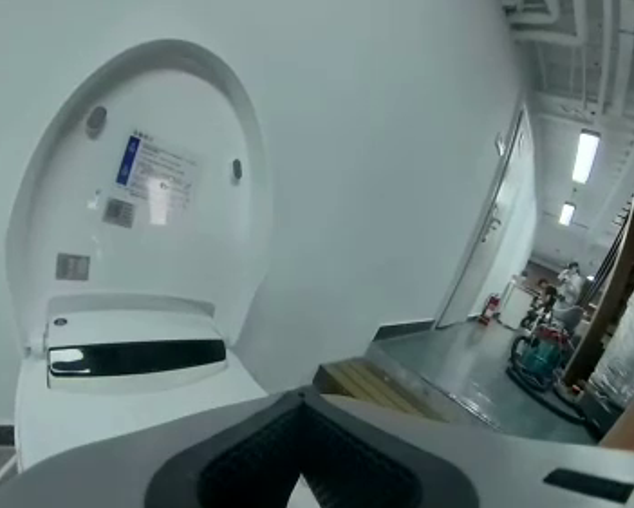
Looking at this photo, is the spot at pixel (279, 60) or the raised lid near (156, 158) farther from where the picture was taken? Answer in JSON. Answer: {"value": "spot at pixel (279, 60)"}
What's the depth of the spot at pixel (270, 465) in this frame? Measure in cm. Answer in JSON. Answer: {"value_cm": 7.9}
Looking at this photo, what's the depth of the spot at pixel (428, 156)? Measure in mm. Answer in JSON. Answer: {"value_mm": 1113}
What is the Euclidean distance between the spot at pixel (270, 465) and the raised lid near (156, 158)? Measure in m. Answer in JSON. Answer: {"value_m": 0.478}
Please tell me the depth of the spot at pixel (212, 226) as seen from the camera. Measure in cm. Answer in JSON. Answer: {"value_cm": 50.7}
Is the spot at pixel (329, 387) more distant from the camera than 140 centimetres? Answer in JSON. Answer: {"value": false}
